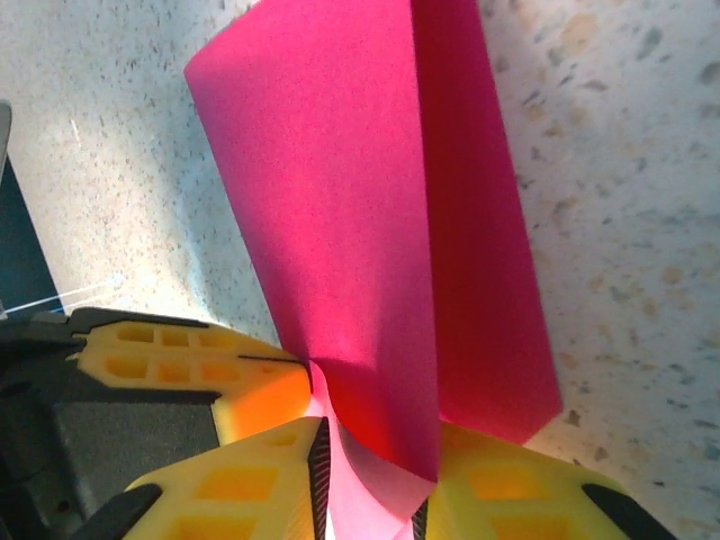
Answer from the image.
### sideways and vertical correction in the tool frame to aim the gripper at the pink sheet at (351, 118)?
Left 4 millimeters; up 61 millimeters.

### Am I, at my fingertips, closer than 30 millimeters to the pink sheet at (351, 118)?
No.

